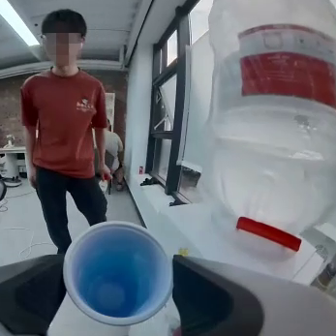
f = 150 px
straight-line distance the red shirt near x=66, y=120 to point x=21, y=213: 1.660m
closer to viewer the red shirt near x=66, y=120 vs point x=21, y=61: the red shirt near x=66, y=120
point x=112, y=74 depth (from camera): 2.930m
